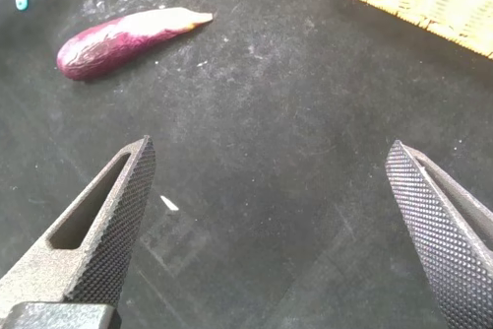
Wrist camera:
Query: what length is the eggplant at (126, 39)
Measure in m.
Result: 0.147 meters
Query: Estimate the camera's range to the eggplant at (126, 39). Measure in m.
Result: 0.332 meters
